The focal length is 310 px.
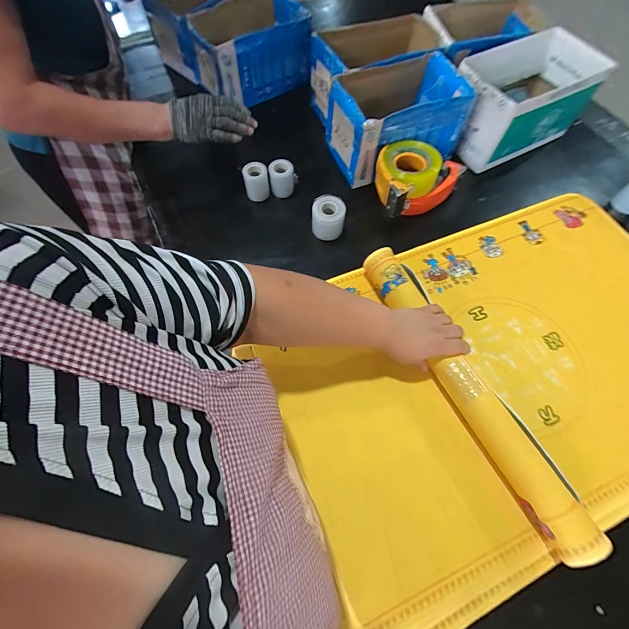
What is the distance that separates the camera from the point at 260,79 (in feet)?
2.534

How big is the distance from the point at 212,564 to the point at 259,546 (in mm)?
34

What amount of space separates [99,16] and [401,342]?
0.915m

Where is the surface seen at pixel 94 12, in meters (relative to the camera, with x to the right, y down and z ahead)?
(-0.456, -0.625, 0.652)

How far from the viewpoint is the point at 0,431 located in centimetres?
14.4

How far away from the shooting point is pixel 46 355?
17.0 centimetres

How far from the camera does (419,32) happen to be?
2.520ft

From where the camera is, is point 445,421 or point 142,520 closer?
point 142,520

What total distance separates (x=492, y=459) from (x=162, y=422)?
458 millimetres

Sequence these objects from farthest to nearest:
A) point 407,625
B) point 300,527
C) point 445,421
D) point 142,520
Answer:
point 445,421 > point 407,625 > point 300,527 > point 142,520

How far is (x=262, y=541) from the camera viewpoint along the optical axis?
228mm

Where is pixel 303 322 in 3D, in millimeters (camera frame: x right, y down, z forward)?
(-14, 11, 405)

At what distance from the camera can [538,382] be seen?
53.0 centimetres

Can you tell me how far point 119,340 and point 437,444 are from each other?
46.7cm

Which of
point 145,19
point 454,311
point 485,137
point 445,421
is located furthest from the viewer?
point 145,19

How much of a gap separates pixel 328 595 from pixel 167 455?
201 millimetres

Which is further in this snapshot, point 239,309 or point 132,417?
point 239,309

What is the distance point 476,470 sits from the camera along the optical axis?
0.475m

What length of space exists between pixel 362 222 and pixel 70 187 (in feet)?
2.243

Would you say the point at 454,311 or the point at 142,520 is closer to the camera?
the point at 142,520

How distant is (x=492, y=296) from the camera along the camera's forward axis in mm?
593

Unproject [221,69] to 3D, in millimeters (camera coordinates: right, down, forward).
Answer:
(-210, -558, 715)

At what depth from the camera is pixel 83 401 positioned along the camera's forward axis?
0.574ft
